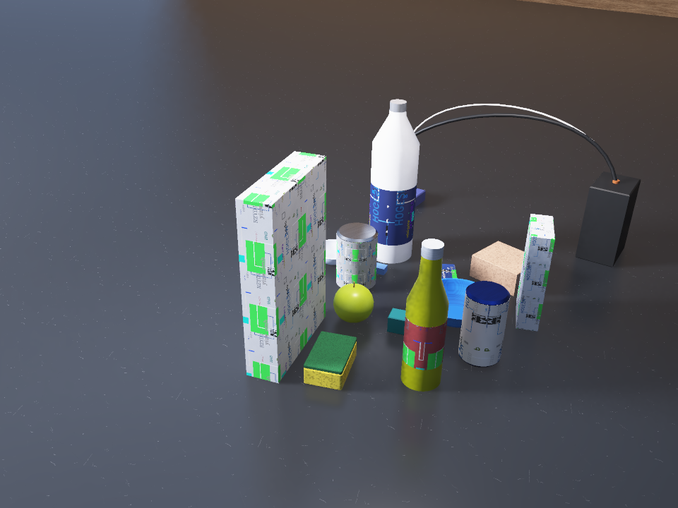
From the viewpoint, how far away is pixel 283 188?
36.26 inches

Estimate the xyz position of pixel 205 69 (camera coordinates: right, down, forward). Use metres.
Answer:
(-0.521, -0.722, 2.667)

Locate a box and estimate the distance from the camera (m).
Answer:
(282, 262), 0.946 m

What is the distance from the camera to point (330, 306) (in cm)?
120.2

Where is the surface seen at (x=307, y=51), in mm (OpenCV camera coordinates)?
(-137, -886, 2975)

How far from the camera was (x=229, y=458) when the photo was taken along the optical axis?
885 mm

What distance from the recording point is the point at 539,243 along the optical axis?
1069 mm

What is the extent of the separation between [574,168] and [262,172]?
32.21 inches

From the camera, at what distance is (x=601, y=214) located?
4.286 feet

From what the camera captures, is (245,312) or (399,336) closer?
(245,312)

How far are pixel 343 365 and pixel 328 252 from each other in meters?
0.40

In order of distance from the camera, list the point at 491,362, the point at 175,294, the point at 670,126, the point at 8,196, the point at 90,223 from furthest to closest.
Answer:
the point at 670,126 > the point at 8,196 > the point at 90,223 > the point at 175,294 > the point at 491,362

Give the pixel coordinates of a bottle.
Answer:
[426, 322]

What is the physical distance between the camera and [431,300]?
3.074 ft

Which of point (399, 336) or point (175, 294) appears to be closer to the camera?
point (399, 336)

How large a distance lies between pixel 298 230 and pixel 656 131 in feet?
5.05

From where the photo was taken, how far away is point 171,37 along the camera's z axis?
3195 mm

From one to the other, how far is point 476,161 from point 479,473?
1119 millimetres

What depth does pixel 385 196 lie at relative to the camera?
4.181ft
